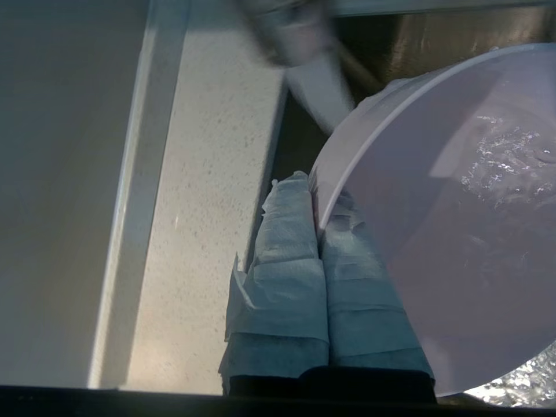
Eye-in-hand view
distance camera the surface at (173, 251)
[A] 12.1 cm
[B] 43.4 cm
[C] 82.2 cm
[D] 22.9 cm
[B] 43.4 cm
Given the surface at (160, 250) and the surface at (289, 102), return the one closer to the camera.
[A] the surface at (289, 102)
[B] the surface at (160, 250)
[A] the surface at (289, 102)
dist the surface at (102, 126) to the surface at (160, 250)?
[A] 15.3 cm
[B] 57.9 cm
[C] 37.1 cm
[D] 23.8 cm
[A] 15.3 cm
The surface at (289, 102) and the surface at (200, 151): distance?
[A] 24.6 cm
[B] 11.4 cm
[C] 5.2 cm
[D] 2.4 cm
[B] 11.4 cm
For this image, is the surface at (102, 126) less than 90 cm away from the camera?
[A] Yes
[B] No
[A] Yes
